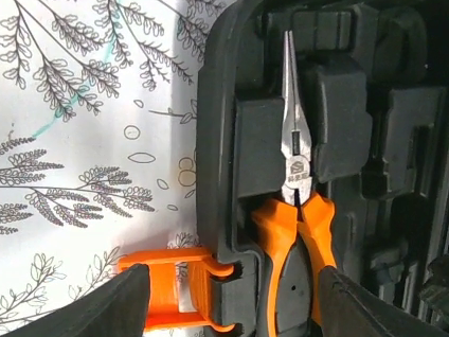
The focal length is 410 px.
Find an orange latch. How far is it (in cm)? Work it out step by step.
Pixel: (165, 295)
Endpoints: (176, 327), (178, 248)
Span in the image = sqrt((178 - 176)^2 + (327 - 248)^2) = 79 px
Real span: about 3.7 cm
Depth = focal length * real span / span in the image = 410 * 3.7 / 79 = 19.2 cm
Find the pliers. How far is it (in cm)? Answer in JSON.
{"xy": [294, 226], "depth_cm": 18.7}
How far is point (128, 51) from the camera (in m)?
0.155
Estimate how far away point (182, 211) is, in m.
0.188
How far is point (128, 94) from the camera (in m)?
0.160
